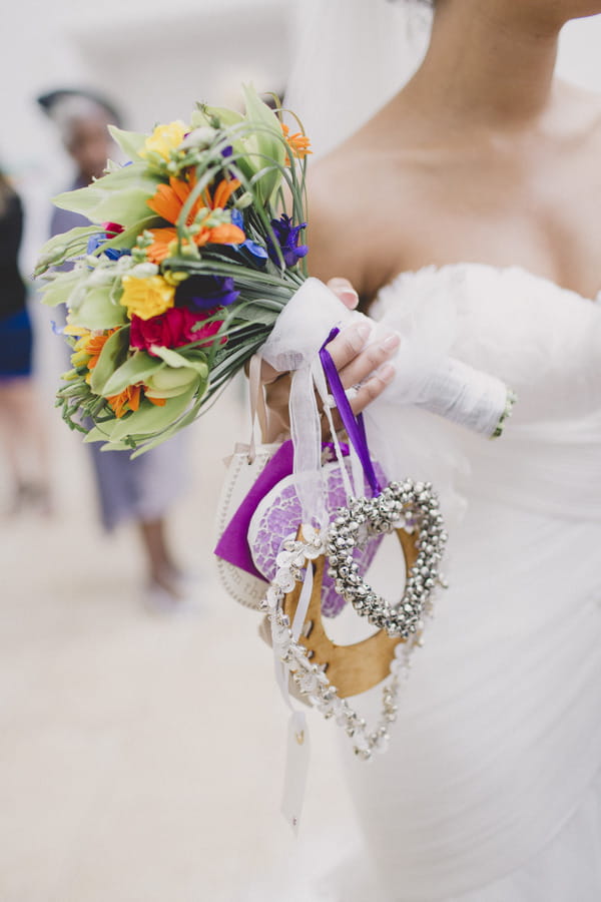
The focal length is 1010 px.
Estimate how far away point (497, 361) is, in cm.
80.7
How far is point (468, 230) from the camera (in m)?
0.849
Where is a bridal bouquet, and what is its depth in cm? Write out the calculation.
Pixel: (177, 268)
Edges: (90, 439), (261, 102)
Size in pixels = √((261 - 90)² + (439 - 102)²) = 378 px
Physical size ≈ 24.6 cm
Distance from the camera = focal length · physical size / size in pixels = 1010 · 24.6 / 378 = 65.7 cm
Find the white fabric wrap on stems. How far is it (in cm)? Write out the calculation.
Pixel: (406, 386)
Edges: (267, 362), (500, 380)
Size in pixels = √((500 - 267)² + (380 - 362)²) = 234 px
Physical size ≈ 16.8 cm
Distance from the camera = focal length · physical size / size in pixels = 1010 · 16.8 / 234 = 72.5 cm
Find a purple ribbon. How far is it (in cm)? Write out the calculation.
Pixel: (348, 413)
Edges: (324, 343), (378, 493)
Size in pixels = √((378 - 324)² + (493 - 343)²) = 159 px
Physical size ≈ 11.4 cm
Distance from the camera = focal length · physical size / size in pixels = 1010 · 11.4 / 159 = 72.4 cm
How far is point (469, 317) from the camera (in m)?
0.803
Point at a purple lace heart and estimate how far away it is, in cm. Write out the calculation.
Pixel: (286, 523)
Edges: (256, 509), (371, 559)
Size in pixels = √((371 - 256)² + (559 - 509)²) = 125 px
Physical size ≈ 9.0 cm
Distance from the camera = focal length · physical size / size in pixels = 1010 · 9.0 / 125 = 72.7 cm
